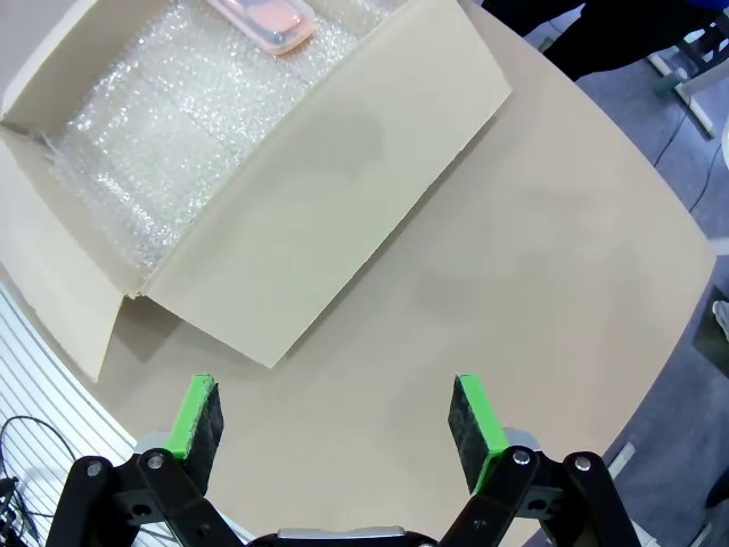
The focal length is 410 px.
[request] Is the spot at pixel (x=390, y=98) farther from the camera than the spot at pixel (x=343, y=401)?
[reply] Nope
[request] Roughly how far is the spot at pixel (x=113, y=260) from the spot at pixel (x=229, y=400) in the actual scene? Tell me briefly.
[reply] Approximately 169 mm.
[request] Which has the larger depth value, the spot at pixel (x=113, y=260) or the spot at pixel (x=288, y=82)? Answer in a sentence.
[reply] That's the spot at pixel (x=288, y=82).
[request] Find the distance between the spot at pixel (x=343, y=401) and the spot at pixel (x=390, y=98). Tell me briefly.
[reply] Close to 265 mm.
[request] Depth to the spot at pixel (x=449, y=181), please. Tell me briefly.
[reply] 373 mm or so.
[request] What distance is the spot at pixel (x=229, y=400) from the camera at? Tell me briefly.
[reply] About 364 mm from the camera.
